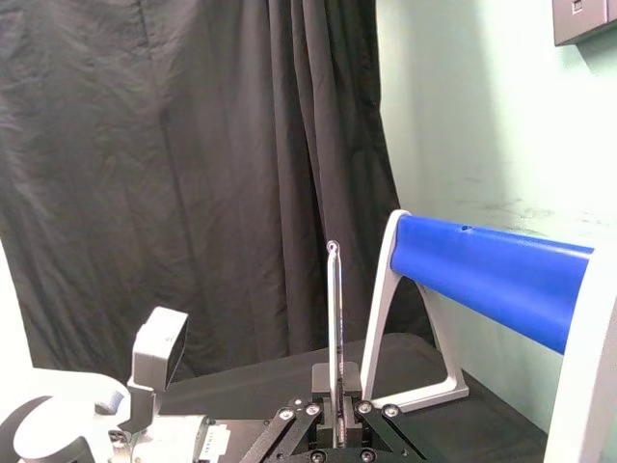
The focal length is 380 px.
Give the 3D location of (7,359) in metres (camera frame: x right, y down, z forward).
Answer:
(-1.107, 0.442, 1.366)

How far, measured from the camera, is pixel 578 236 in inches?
25.99

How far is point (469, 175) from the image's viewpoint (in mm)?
929

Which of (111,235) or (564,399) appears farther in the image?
(111,235)

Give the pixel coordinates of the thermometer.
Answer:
[333, 317]

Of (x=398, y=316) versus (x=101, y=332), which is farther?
(x=101, y=332)

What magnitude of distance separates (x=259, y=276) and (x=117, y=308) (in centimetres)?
54.9

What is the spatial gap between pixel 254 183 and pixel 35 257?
0.83 metres

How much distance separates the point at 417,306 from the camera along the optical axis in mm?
1091

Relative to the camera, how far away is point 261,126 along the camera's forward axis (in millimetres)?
1075

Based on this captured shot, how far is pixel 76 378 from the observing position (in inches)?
14.57

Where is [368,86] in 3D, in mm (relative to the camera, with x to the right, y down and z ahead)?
(141, -377, 942)

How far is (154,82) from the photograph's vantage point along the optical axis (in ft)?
3.74

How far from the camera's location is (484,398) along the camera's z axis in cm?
52.1

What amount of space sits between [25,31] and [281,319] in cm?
120.3

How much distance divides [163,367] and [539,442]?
1.409ft

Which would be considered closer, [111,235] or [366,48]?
[366,48]

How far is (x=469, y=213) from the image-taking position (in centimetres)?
95.4
